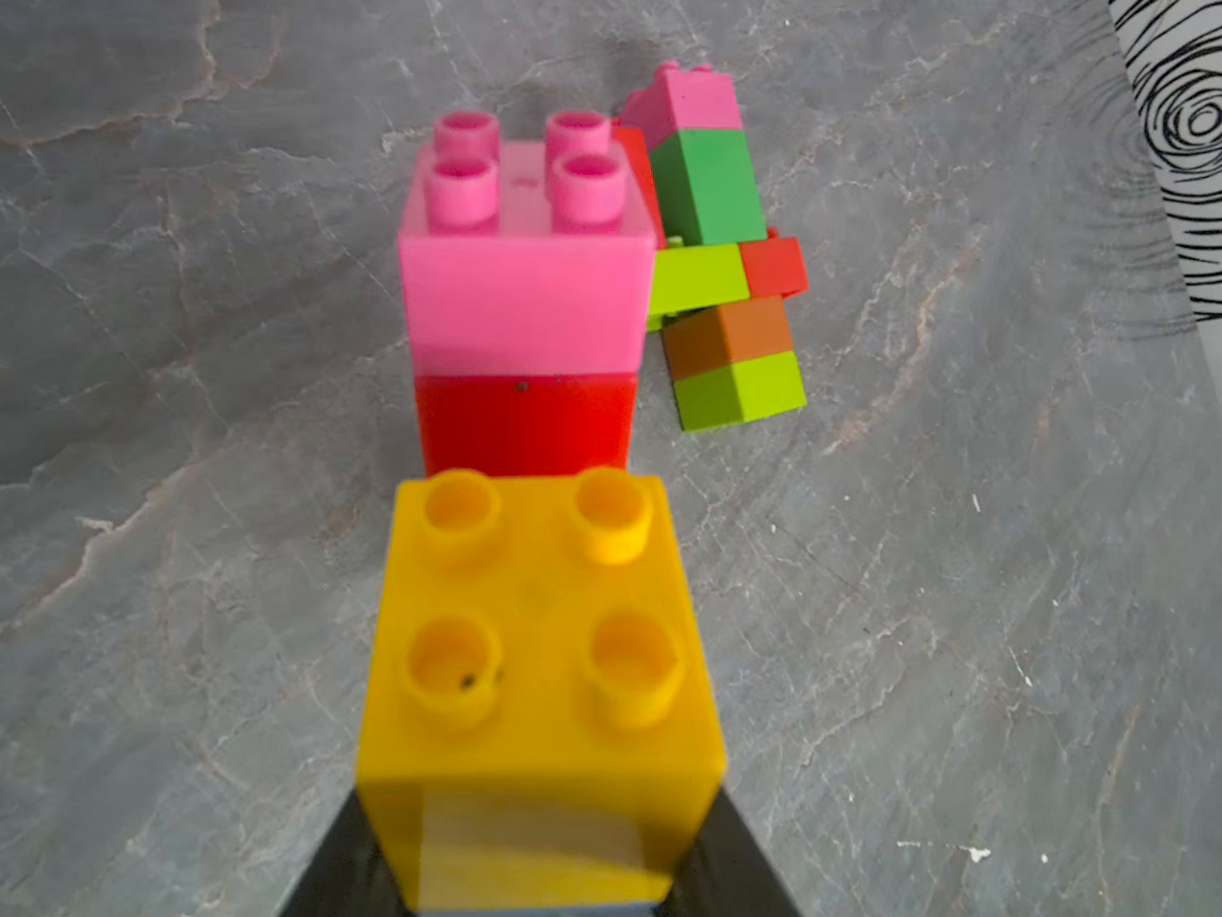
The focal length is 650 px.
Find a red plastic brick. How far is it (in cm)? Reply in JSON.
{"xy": [508, 426], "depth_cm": 9.6}
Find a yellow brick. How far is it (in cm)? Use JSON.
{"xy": [540, 747], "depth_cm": 5.9}
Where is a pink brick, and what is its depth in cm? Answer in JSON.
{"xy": [528, 286], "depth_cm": 8.2}
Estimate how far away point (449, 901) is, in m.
0.077
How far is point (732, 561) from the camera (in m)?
0.250
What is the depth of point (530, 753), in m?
0.059
